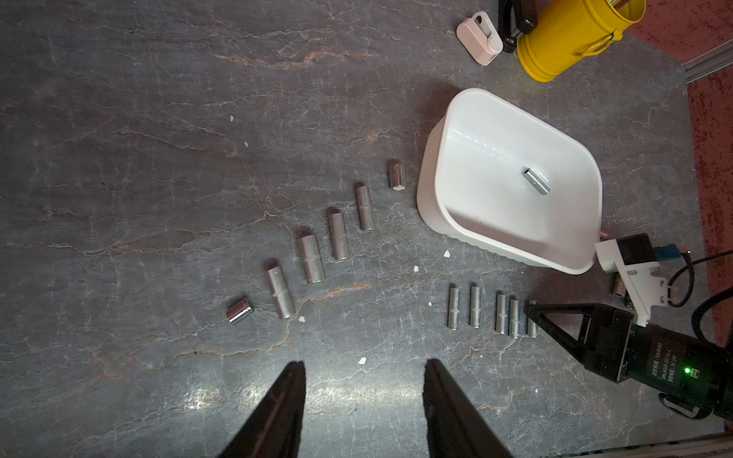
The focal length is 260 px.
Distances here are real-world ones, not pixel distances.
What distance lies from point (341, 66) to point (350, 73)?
0.045 ft

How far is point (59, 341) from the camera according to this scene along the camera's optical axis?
0.687 ft

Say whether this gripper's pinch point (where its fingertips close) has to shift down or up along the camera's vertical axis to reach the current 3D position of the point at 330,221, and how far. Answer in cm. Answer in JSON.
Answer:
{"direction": "up", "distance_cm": 5.6}

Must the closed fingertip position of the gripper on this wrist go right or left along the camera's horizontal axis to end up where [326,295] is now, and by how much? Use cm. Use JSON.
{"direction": "left", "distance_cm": 4.0}

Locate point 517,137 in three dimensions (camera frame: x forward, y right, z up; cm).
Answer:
(34.1, 20.4, 11.2)

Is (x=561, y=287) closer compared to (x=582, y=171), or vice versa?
(x=582, y=171)

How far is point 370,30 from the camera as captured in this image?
0.338 metres

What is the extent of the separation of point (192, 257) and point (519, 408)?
0.425 metres

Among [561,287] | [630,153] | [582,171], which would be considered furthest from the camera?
[630,153]

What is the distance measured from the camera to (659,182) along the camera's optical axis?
1.618 ft

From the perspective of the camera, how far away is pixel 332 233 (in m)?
0.282

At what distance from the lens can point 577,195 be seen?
1.184ft

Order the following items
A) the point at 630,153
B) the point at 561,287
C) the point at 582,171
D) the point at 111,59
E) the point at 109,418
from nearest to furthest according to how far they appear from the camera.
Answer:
the point at 109,418 → the point at 111,59 → the point at 582,171 → the point at 561,287 → the point at 630,153

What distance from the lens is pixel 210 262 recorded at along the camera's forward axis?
25.0 centimetres

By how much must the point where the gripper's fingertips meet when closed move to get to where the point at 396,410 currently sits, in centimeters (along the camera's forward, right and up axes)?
(19.1, 3.7, -14.1)

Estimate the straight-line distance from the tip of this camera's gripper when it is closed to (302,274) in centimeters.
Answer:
19.1

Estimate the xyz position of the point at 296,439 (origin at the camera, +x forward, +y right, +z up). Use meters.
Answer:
(0.086, -0.022, -0.066)

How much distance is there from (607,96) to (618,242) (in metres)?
0.348

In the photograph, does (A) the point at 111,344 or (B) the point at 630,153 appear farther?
(B) the point at 630,153

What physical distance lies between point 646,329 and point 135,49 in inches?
22.62

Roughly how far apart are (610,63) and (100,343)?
0.843m

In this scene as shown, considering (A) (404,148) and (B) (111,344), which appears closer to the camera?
(B) (111,344)

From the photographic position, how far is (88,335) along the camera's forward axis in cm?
21.5

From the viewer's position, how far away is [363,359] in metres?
0.282

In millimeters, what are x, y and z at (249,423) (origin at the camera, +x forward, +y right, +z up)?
(67, -29, -48)

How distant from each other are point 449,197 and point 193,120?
11.96 inches

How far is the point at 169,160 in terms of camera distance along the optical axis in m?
0.250
